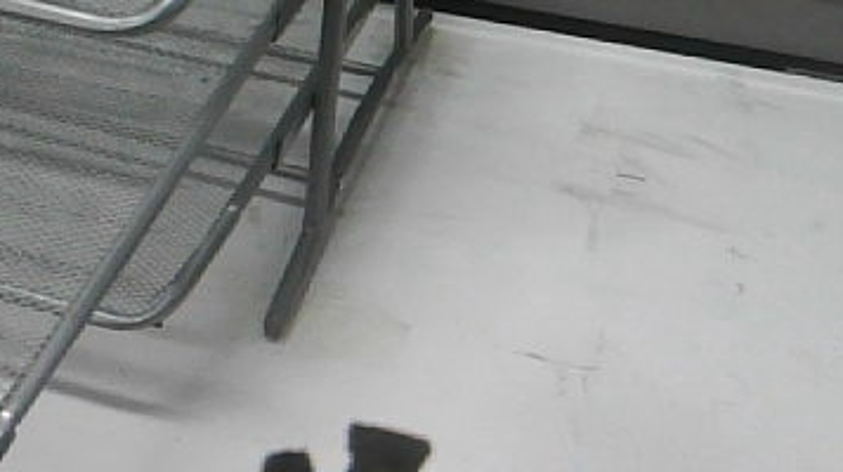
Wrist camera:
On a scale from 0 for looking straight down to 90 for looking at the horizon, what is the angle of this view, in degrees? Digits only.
51
